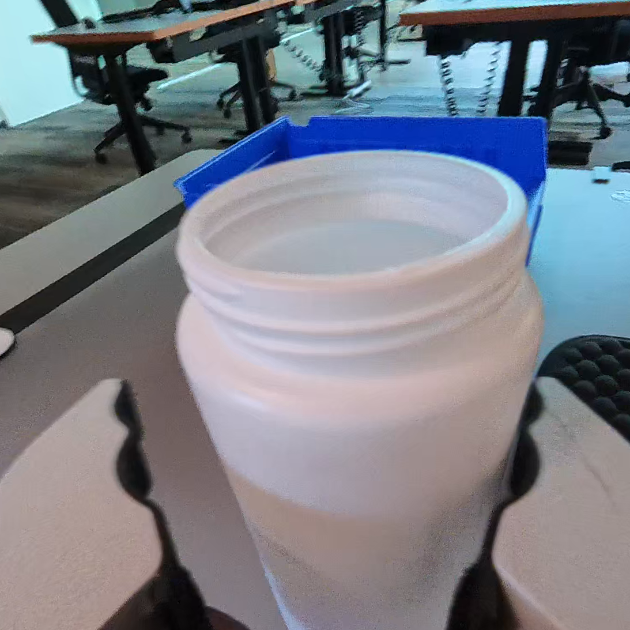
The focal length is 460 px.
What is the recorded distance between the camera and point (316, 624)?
11.3cm

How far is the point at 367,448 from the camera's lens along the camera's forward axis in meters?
0.07

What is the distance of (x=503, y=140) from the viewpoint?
49.5 centimetres

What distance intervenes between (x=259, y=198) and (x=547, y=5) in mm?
1775

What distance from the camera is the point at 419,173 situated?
99 millimetres

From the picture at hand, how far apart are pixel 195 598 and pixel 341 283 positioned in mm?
208

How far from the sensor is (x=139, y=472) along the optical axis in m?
0.10

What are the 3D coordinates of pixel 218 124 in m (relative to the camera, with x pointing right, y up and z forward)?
(-0.732, 1.406, 4.011)

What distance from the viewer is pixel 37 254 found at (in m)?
0.60

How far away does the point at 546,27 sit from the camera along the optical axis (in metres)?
1.59

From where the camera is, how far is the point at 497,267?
0.07m

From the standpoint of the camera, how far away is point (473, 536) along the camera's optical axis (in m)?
0.10

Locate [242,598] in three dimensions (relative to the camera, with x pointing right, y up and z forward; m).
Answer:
(-0.037, -0.145, 0.215)

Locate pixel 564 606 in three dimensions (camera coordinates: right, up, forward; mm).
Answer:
(35, -41, 57)
